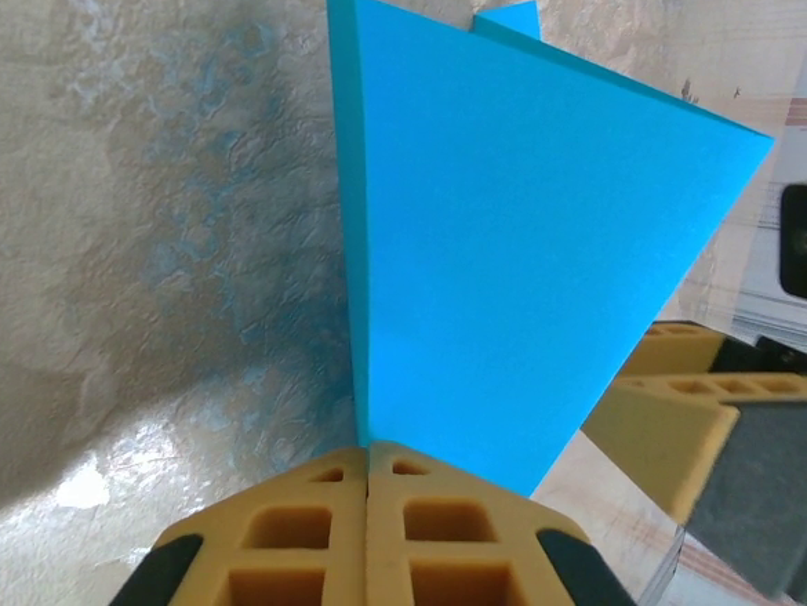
jaw tip to the blue paper at (533, 195) distance - 0.06 m.
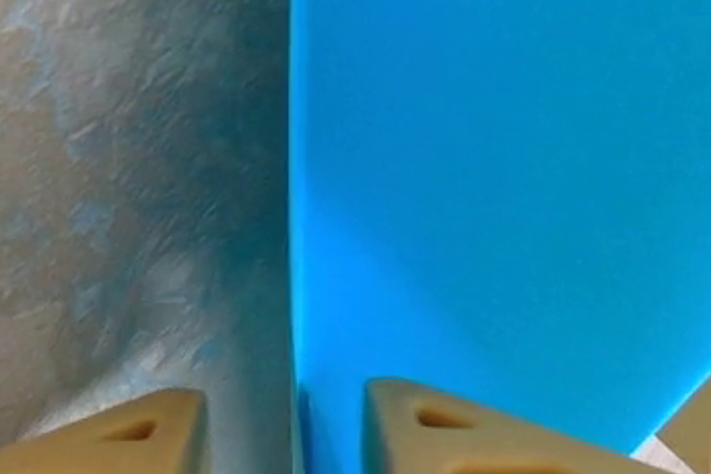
jaw tip to the blue paper at (617, 54) distance - 0.05 m.
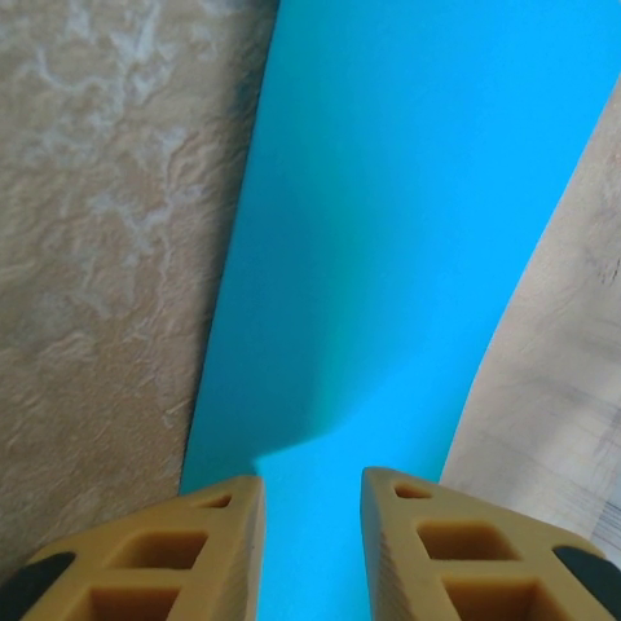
jaw tip to the blue sheet at (424, 126) distance - 0.07 m.
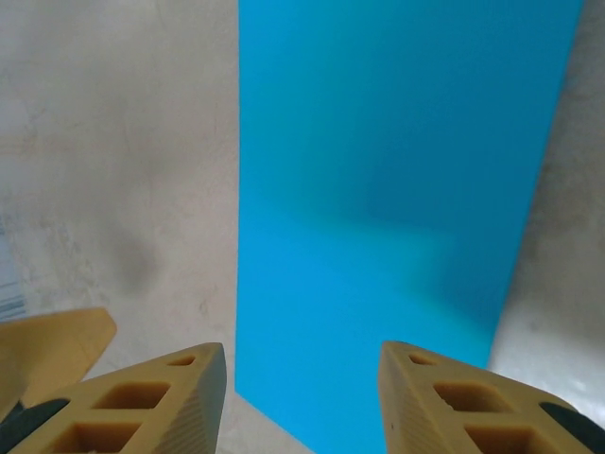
jaw tip to the blue paper at (398, 115) distance - 0.07 m.
